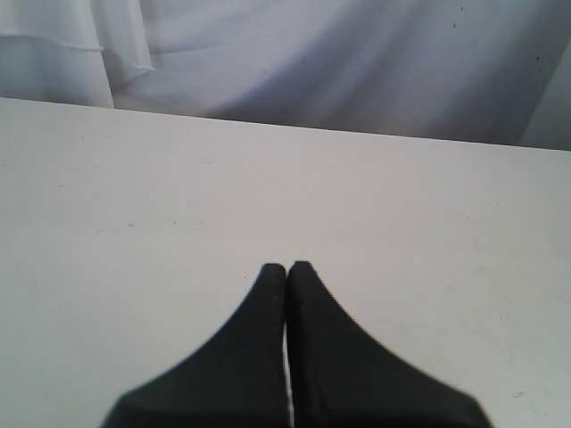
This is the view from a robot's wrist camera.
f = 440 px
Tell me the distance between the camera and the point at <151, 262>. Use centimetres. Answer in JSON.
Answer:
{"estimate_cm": 39.5}
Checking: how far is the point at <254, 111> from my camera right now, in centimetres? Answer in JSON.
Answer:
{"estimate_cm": 86.5}
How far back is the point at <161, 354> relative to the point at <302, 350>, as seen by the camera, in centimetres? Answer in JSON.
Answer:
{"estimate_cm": 23.5}
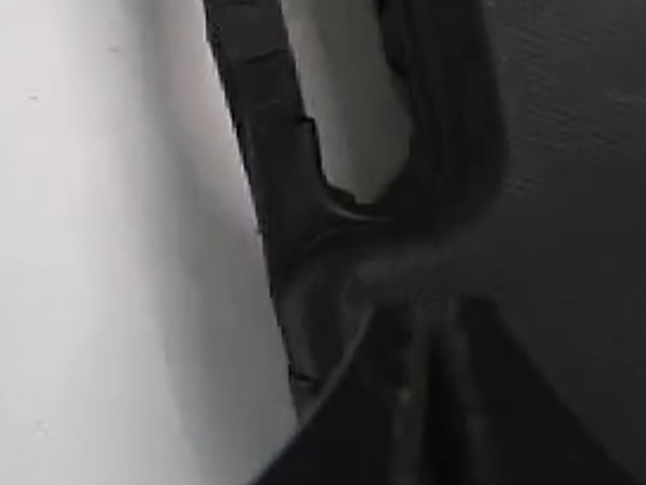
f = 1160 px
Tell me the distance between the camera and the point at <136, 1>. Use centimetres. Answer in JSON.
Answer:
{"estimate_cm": 26.4}
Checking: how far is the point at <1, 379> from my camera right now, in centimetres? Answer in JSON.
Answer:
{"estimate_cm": 26.7}
